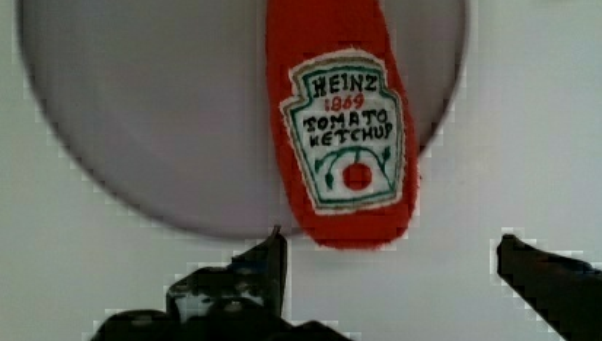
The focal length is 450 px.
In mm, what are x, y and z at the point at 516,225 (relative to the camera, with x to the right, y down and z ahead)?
(123, 31, 257)

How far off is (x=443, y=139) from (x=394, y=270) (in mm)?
81

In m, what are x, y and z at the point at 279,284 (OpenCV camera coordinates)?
(-0.006, 0.032, 0.126)

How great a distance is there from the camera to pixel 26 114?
25.6 centimetres

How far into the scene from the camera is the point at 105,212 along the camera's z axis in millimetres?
252

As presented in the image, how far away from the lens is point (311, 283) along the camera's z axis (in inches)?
9.68

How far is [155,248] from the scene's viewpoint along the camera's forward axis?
0.818 ft

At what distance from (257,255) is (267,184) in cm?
12.3

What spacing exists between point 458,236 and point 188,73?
17.8 cm

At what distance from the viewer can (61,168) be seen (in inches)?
9.98

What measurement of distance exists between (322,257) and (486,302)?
0.092 m

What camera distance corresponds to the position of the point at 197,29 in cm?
25.6

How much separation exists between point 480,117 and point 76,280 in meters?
0.246

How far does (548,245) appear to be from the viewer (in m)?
0.257

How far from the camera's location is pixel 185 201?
25.2 cm

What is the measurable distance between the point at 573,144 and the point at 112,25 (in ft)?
0.908

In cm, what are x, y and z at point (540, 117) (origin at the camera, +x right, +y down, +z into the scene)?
(14.2, -3.2, 26.8)

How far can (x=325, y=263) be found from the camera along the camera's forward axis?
248 millimetres
